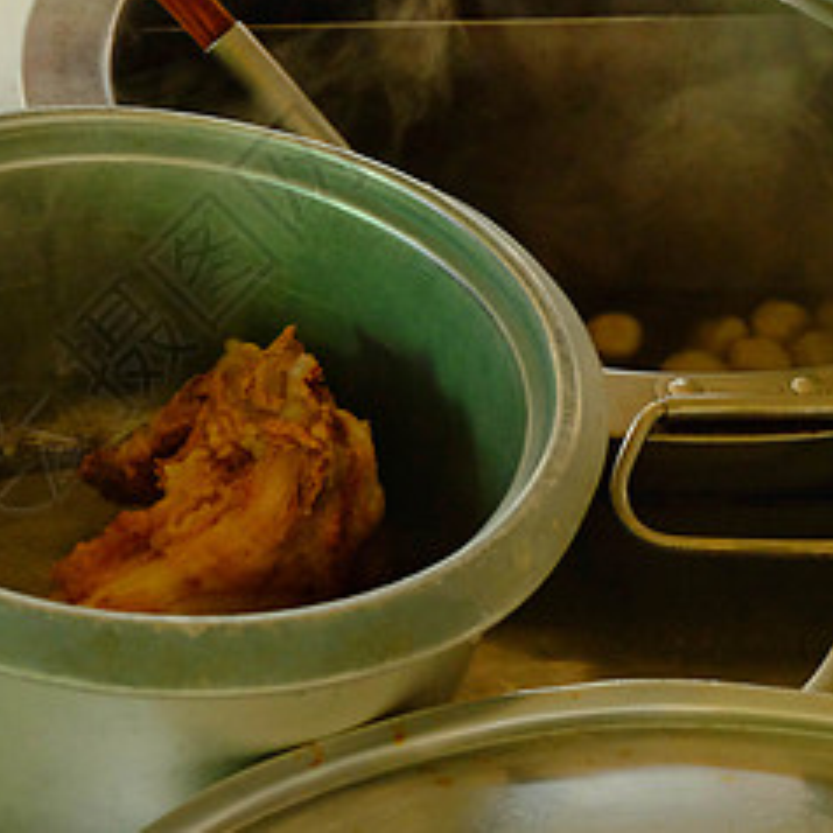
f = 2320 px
Which is closest to the camera between the pot rim at 134,635 and the chunk of meat? -> pot rim
Jaw opening for the chunk of meat (inches)? Round it. Leave out the unit. -> 4
Quick one: depth of the pot handle at 736,414 (inches)? Round it. Leave out the unit. -> 41
